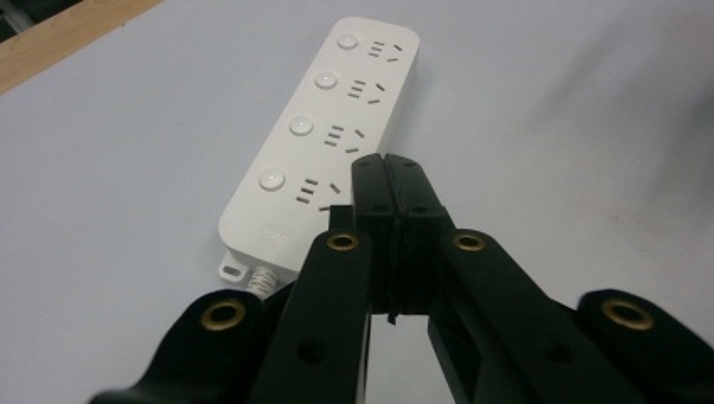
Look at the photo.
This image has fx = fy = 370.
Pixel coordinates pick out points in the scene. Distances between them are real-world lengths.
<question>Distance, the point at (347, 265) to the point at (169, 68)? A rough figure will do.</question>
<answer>31 cm</answer>
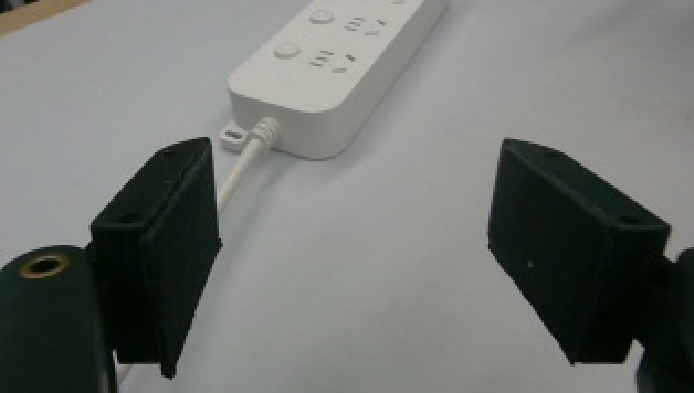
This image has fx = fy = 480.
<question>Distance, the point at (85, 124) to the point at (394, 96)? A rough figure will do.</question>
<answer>19 cm</answer>
